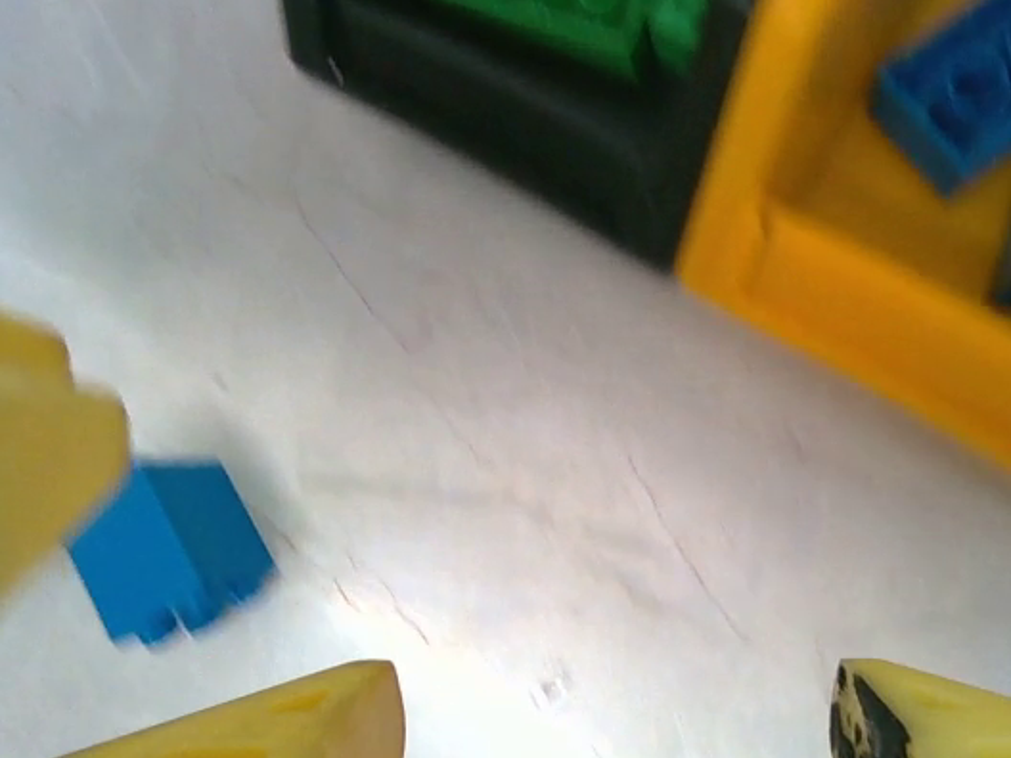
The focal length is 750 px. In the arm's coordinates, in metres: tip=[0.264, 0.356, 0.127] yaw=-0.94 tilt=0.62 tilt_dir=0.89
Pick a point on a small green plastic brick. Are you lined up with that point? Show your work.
Small green plastic brick: pixel (584, 2)
Where the gripper would land if lowered vertically: (687, 605)
Gap right in the image ≈ -0.020 m
Gap up in the image ≈ 0.153 m
Image right, in the arm's axes = (cos(yaw), sin(yaw)) = (cos(-0.94), sin(-0.94)) = (0.590, -0.808)
Image up, in the arm's axes = (-sin(yaw), cos(yaw)) = (0.808, 0.590)
Move = gap right × image right + gap up × image up = -0.020 × (0.590, -0.808) + 0.153 × (0.808, 0.590) = (0.112, 0.106) m
New position = tip + move = (0.264, 0.356) + (0.112, 0.106) = (0.376, 0.462) m
Length of the move = √(0.112² + 0.106²) = 0.154 m
Lined up (within 0.02 m)? 0.154 ≥ 0.02, so no
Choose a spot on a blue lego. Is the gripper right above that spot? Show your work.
Blue lego: pixel (964, 98)
Where the gripper would land if lowered vertically: (687, 605)
Gap right in the image ≈ 0.068 m
Gap up in the image ≈ 0.116 m
Image right, in the arm's axes = (cos(yaw), sin(yaw)) = (cos(-0.94), sin(-0.94)) = (0.590, -0.808)
Image up, in the arm's axes = (-sin(yaw), cos(yaw)) = (0.808, 0.590)
Move = gap right × image right + gap up × image up = 0.068 × (0.590, -0.808) + 0.116 × (0.808, 0.590) = (0.134, 0.013) m
New position = tip + move = (0.264, 0.356) + (0.134, 0.013) = (0.398, 0.369) m
Length of the move = √(0.134² + 0.013²) = 0.135 m
Lined up (within 0.02 m)? 0.135 ≥ 0.02, so no
